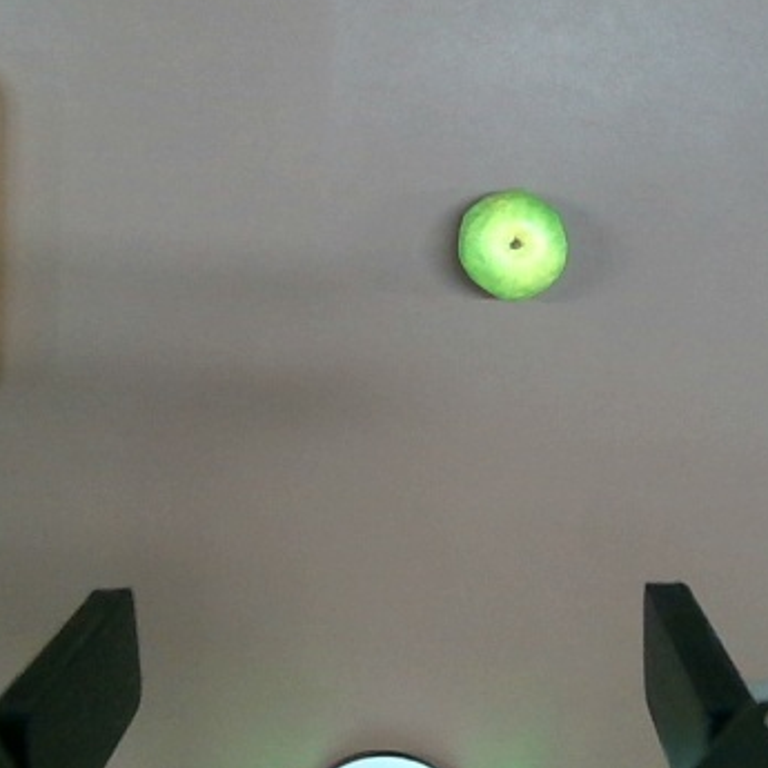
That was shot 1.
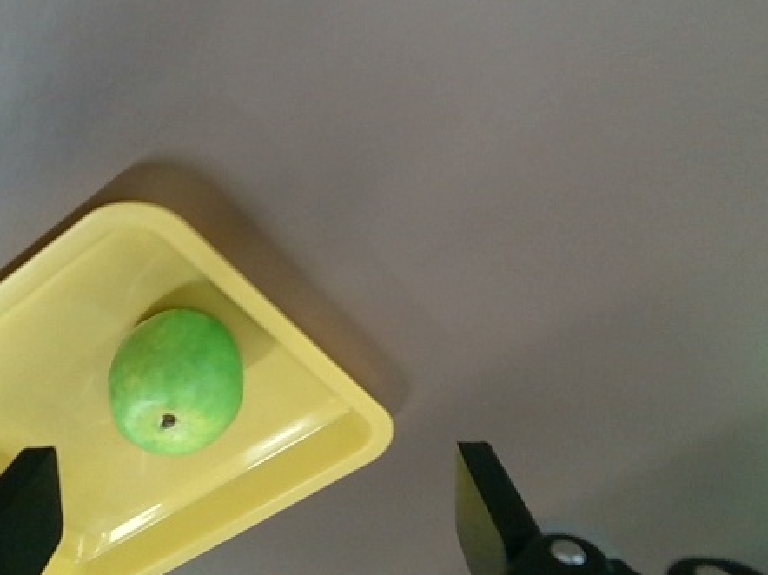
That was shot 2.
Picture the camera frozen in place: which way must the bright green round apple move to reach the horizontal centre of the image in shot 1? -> left
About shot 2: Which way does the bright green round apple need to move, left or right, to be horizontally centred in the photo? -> right
